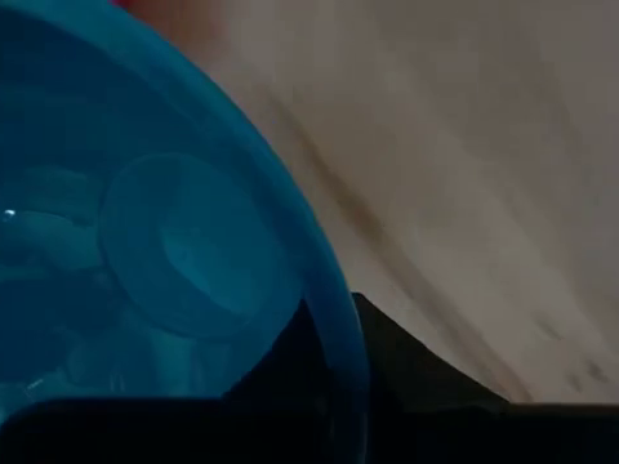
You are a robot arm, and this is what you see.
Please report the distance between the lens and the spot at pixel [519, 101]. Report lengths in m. 0.158 m
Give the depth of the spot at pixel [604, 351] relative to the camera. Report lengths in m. 0.174 m
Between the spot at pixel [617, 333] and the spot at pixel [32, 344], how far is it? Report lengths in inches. 8.7 in
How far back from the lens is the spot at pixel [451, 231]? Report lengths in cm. 17.4 cm
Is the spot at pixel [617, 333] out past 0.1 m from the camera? Yes
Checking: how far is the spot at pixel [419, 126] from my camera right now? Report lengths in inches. 6.6 in
